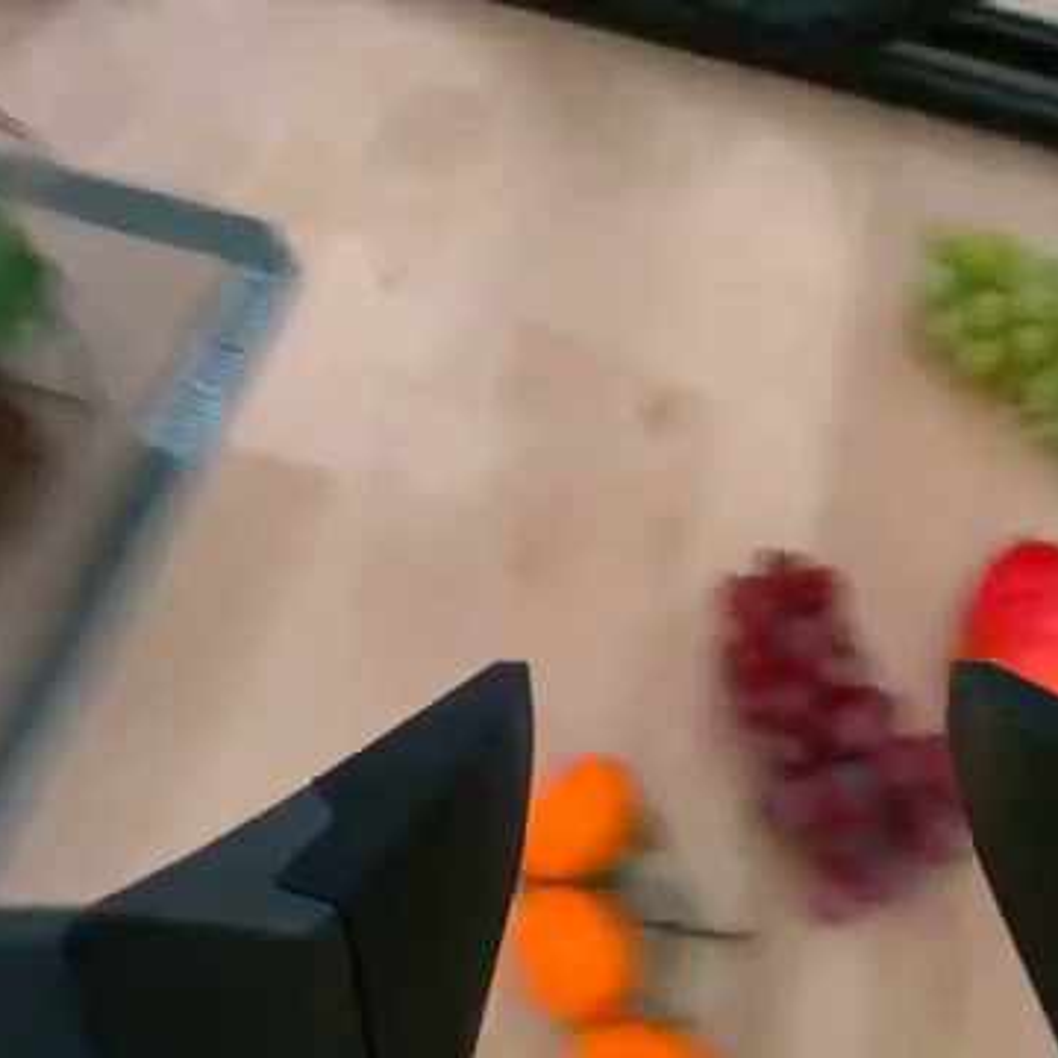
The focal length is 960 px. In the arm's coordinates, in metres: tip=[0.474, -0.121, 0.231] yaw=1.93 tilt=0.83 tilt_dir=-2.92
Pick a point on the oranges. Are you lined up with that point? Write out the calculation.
Oranges: pixel (580, 880)
Going straight down, the gripper lands at: (591, 897)
Error right in the picture ≈ -0.003 m
Error up in the picture ≈ 0.006 m
Picture right, in the arm's axes = (cos(yaw), sin(yaw)) = (cos(1.93), sin(1.93)) = (-0.352, 0.936)
Picture up, in the arm's axes = (-sin(yaw), cos(yaw)) = (-0.936, -0.352)
Move = error right × picture right + error up × picture up = -0.003 × (-0.352, 0.936) + 0.006 × (-0.936, -0.352) = (-0.005, -0.005) m
Target = tip + move = (0.474, -0.121) + (-0.005, -0.005) = (0.469, -0.126) m
Length of the move = √((-0.005)² + (-0.005)²) = 0.007 m
Lined up (within 0.02 m)? 0.007 < 0.02, so yes
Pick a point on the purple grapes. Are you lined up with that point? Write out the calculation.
Purple grapes: pixel (821, 733)
Going straight down, the gripper lands at: (591, 897)
Error right in the picture ≈ 0.072 m
Error up in the picture ≈ 0.050 m
Picture right, in the arm's axes = (cos(yaw), sin(yaw)) = (cos(1.93), sin(1.93)) = (-0.352, 0.936)
Picture up, in the arm's axes = (-sin(yaw), cos(yaw)) = (-0.936, -0.352)
Move = error right × picture right + error up × picture up = 0.072 × (-0.352, 0.936) + 0.050 × (-0.936, -0.352) = (-0.072, 0.050) m
Target = tip + move = (0.474, -0.121) + (-0.072, 0.050) = (0.402, -0.071) m
Length of the move = √((-0.072)² + 0.050²) = 0.088 m
Lined up (within 0.02 m)? 0.088 ≥ 0.02, so no
